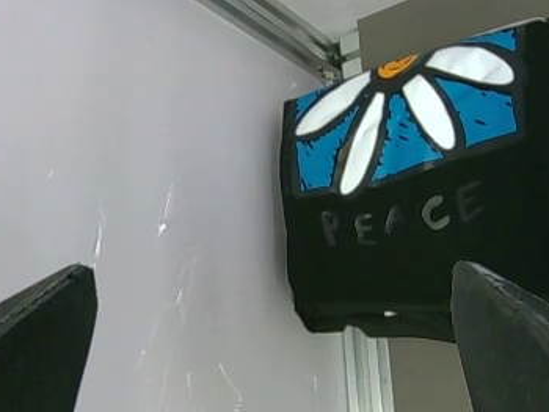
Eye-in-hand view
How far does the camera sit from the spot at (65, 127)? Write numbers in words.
thirty-nine centimetres
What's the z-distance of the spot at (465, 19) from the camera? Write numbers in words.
fifty-four centimetres
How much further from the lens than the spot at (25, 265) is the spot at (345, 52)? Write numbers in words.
twenty-eight centimetres
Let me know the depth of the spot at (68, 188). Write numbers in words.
thirty-eight centimetres
